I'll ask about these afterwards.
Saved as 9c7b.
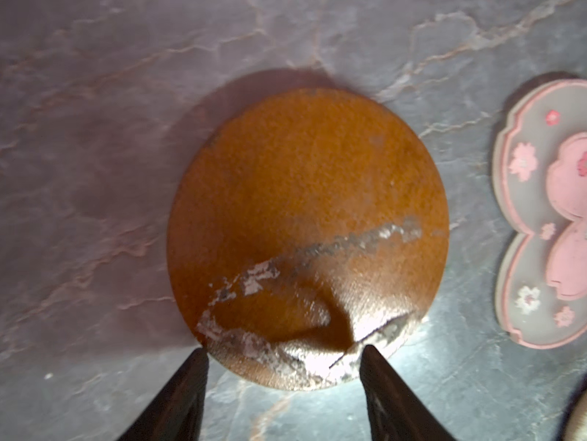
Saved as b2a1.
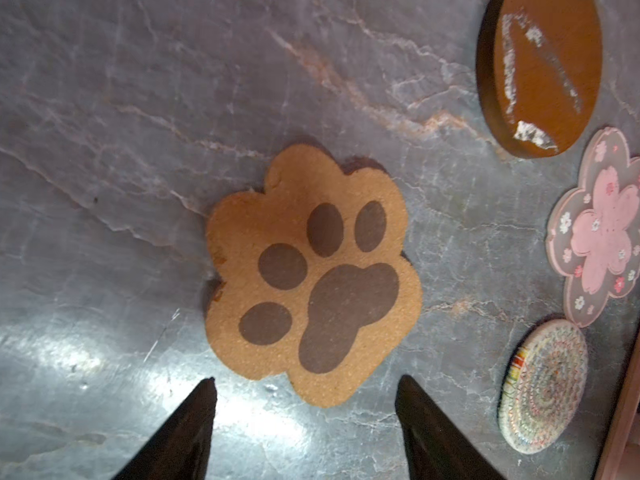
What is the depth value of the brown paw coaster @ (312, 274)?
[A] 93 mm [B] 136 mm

[B]

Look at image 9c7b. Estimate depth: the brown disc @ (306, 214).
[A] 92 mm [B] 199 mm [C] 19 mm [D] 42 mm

[A]

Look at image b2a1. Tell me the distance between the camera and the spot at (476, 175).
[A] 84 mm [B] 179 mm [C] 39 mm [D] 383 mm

[B]

